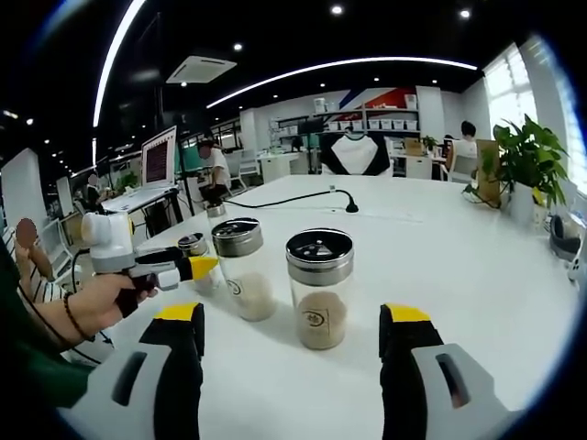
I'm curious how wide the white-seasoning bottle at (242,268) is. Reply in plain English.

About 48 millimetres, judging by the image.

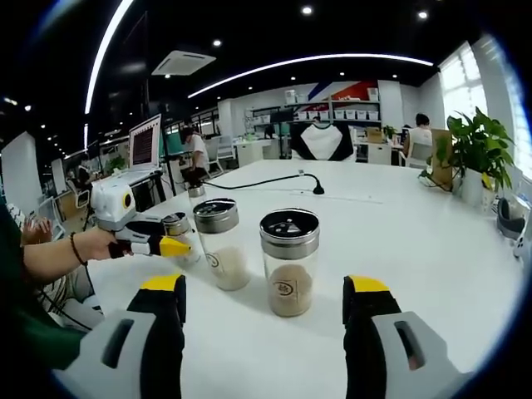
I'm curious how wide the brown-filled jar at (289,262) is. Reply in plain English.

About 48 millimetres, judging by the image.

